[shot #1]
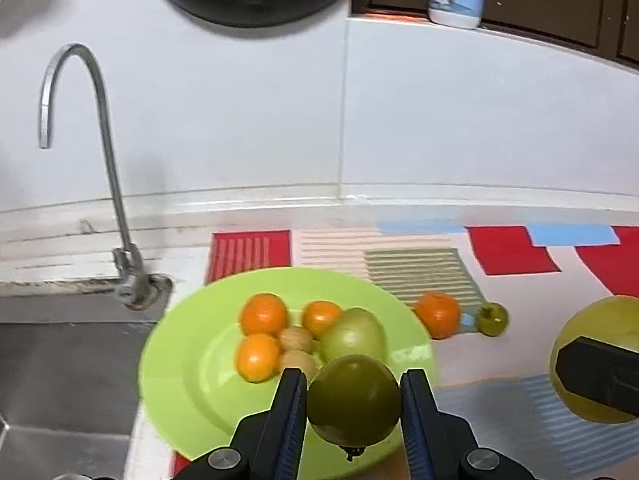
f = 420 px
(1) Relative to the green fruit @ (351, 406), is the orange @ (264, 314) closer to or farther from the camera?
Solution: Farther
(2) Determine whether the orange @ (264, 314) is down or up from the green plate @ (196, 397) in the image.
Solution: Up
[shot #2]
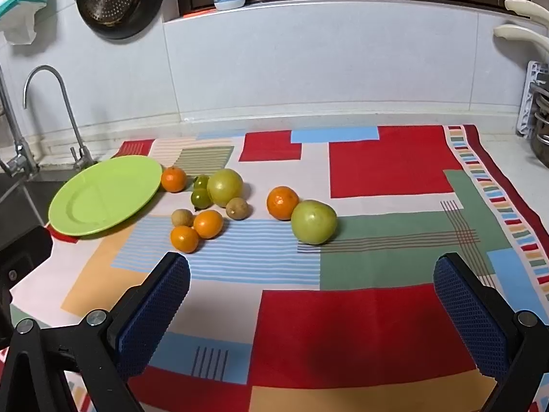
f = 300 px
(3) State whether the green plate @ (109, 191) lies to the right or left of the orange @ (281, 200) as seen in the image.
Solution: Left
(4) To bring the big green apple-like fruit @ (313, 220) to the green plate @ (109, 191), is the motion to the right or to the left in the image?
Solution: Left
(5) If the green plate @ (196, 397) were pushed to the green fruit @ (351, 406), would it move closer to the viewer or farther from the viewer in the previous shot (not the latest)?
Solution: Closer
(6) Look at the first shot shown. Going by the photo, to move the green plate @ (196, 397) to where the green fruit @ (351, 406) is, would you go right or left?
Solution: Right
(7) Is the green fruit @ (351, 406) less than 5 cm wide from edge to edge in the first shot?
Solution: Yes
